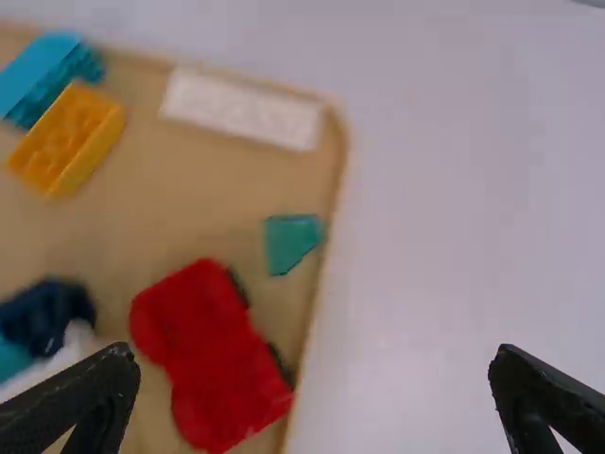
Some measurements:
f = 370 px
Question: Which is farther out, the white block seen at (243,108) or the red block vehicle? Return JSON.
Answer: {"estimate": "white block"}

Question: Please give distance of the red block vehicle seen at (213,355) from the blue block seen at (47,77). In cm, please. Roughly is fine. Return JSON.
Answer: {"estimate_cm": 18}

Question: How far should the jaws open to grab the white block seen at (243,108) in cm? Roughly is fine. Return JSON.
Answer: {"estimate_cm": 3}

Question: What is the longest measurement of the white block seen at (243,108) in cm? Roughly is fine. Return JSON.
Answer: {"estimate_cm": 10}

